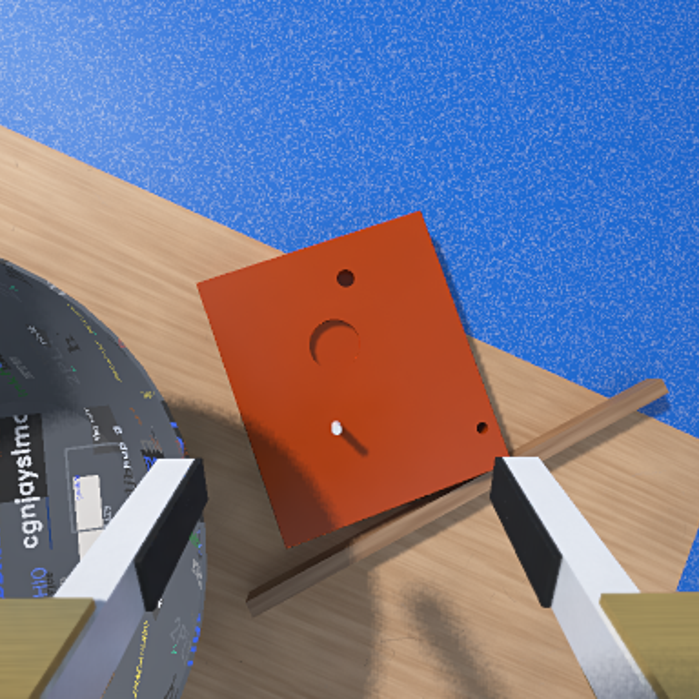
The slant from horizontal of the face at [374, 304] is 0 degrees.
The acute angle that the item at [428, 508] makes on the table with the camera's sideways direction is 26 degrees.
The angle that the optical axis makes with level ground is 86 degrees.
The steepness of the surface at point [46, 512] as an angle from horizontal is 0 degrees.
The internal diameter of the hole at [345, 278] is 1 centimetre.
